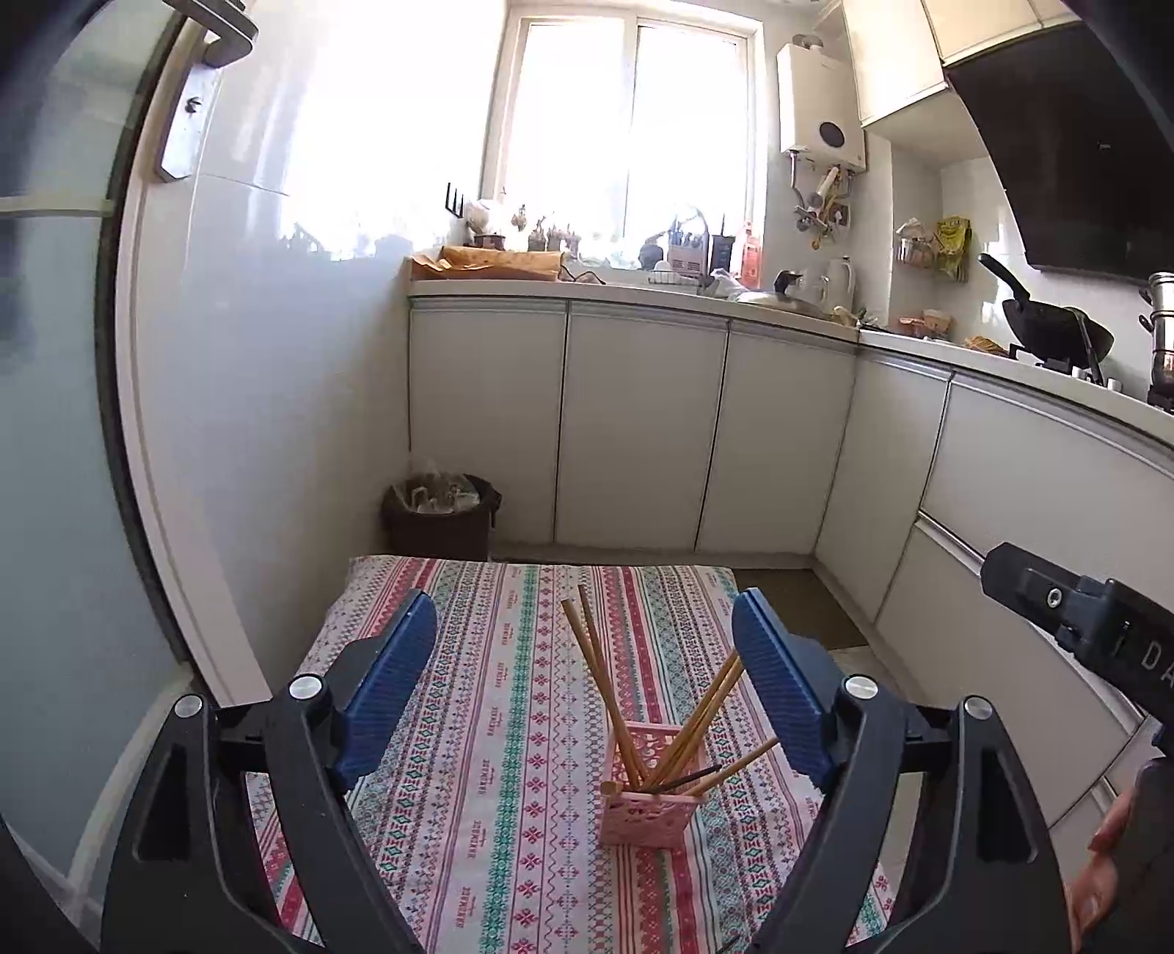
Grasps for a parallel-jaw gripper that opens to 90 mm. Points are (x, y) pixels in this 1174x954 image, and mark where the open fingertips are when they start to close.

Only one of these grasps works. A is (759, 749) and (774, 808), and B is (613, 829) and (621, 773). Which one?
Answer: B

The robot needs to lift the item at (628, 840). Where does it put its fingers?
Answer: [[644, 785], [763, 762]]

